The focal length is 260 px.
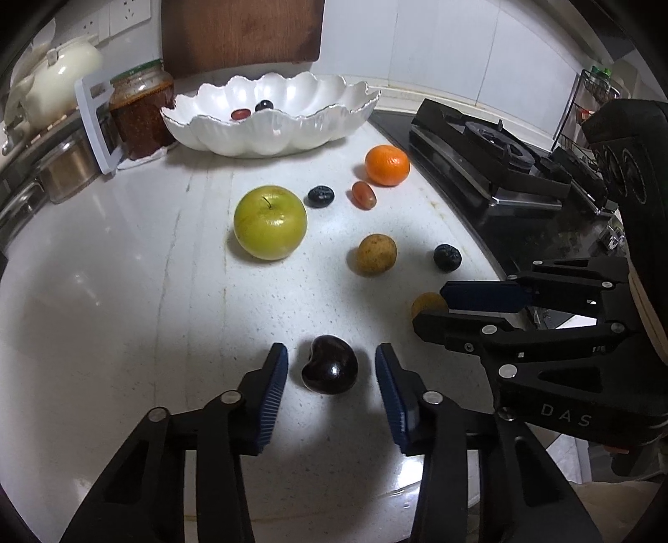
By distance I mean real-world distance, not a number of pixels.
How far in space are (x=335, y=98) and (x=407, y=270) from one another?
1.084ft

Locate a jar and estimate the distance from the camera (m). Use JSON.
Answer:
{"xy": [141, 112], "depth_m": 0.211}

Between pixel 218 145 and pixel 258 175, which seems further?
pixel 258 175

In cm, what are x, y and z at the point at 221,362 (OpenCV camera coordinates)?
(-6.1, 4.4, 13.1)

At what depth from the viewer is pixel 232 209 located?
20.6 cm

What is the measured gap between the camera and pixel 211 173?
0.240 metres

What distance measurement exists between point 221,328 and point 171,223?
12.1 cm

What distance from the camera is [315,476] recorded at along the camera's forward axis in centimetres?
10.0

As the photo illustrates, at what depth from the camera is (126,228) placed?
188mm

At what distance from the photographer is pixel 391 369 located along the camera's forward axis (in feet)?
0.308

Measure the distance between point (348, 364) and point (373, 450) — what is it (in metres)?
0.049

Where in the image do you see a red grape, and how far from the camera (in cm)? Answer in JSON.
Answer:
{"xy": [363, 195], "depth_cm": 20.8}

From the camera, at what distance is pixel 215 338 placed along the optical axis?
139 millimetres

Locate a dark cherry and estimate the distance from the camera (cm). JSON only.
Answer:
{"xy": [329, 366], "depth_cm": 11.3}

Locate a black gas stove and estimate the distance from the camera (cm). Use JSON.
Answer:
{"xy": [493, 166], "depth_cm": 21.8}

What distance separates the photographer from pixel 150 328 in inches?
5.35

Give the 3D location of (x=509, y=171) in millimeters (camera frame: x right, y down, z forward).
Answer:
(189, -119, 205)

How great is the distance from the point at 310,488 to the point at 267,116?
0.848 ft

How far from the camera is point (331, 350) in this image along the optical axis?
0.117 meters

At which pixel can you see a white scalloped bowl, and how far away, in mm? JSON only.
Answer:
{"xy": [292, 133], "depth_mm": 210}

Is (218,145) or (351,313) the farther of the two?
(218,145)

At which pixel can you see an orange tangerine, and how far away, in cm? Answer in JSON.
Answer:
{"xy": [387, 165], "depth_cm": 21.9}

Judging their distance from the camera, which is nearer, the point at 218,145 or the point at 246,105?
the point at 218,145
